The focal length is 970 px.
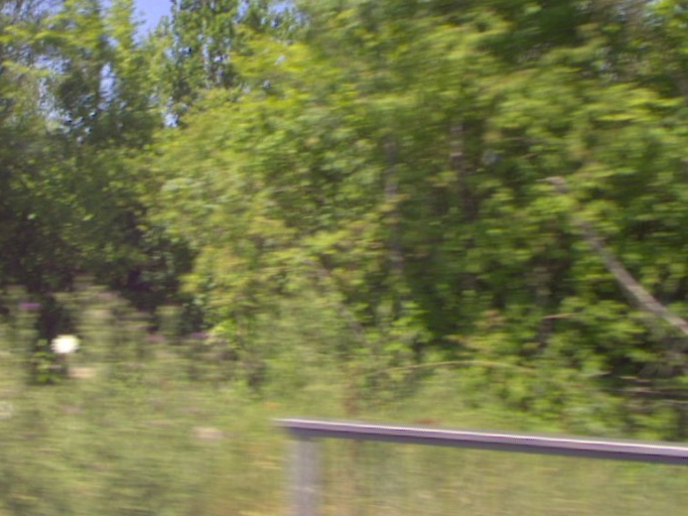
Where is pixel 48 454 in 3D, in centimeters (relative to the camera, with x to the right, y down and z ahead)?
(-135, 87, 431)

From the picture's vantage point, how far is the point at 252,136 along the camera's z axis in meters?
11.3

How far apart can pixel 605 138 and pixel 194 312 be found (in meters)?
5.42

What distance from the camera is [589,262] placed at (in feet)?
28.5

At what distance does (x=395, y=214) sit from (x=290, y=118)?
247cm

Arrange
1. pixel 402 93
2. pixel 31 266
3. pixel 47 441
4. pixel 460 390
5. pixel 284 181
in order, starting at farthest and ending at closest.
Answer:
pixel 31 266 > pixel 284 181 > pixel 402 93 > pixel 460 390 > pixel 47 441

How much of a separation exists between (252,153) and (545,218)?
10.3 ft

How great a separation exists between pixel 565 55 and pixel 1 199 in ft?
25.9

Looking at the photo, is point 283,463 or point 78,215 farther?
point 78,215

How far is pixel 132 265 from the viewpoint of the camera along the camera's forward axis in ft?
39.9

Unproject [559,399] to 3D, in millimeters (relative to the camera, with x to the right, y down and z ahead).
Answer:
(1602, 1058, 8045)

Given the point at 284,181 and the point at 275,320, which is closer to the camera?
the point at 275,320

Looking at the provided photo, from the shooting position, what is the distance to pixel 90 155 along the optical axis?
11.9 metres

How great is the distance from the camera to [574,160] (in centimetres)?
916

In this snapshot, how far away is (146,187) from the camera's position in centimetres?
1243

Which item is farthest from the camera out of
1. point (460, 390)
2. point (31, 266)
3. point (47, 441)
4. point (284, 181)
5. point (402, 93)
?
point (31, 266)

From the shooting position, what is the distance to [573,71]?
873cm

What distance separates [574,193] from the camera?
8.85 metres

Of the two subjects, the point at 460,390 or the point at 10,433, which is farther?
the point at 460,390

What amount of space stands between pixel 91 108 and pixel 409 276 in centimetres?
654

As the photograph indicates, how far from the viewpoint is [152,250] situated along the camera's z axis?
42.1ft

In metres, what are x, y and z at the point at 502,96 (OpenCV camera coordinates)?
(1.23, -1.25, 8.53)

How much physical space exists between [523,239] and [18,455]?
17.9ft
